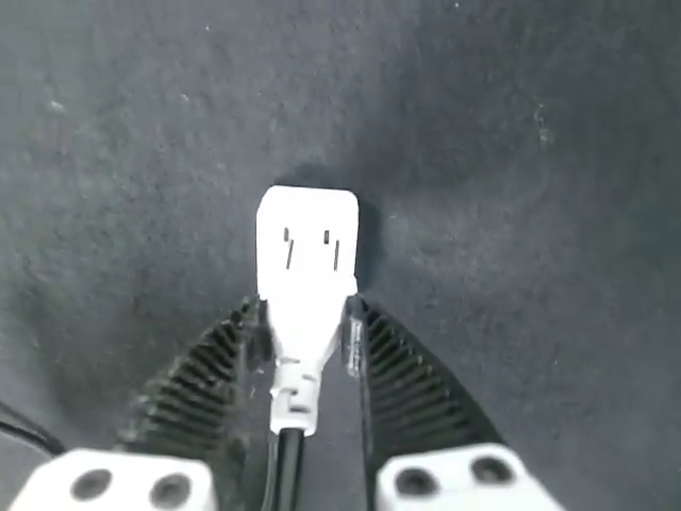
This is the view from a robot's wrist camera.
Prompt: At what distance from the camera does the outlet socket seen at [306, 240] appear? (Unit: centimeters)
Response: 14.0 centimeters

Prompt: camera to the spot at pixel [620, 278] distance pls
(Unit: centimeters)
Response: 16.6 centimeters

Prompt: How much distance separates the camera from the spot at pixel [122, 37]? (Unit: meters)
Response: 0.135 meters

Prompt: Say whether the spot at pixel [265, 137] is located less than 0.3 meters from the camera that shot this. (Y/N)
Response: Y

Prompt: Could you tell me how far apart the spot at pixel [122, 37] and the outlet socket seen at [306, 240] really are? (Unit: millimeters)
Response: 76 millimeters

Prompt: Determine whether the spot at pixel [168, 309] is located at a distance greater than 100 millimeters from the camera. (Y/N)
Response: Y

